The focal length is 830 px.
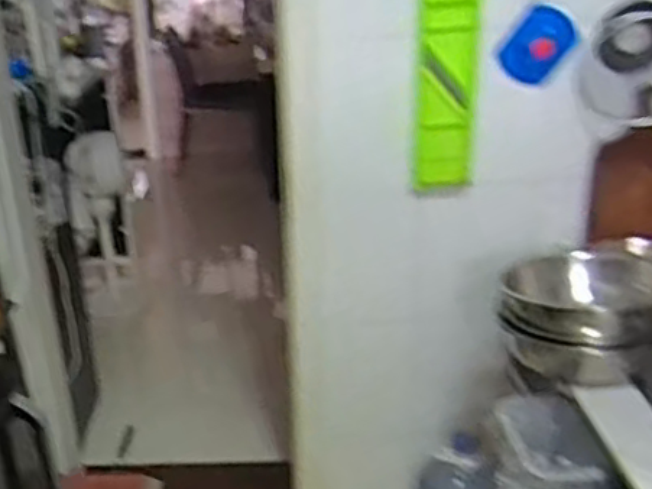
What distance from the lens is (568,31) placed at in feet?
5.72

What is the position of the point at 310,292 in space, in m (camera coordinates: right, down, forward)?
(-0.046, 0.117, 1.964)

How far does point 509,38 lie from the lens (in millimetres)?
1746

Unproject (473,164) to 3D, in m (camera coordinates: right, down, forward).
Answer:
(0.281, -0.154, 1.818)

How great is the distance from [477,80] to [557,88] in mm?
149

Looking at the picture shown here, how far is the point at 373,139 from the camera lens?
1.81m

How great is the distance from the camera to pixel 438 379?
2016 millimetres

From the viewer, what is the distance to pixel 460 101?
1.76 m

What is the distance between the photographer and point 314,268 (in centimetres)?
193.3

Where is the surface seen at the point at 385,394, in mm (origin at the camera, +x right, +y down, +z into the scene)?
(130, 361, 2024)

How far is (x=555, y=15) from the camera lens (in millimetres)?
1724

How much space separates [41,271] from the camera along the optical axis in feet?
6.93

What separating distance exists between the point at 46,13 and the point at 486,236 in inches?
54.45

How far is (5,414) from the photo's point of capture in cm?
98.3
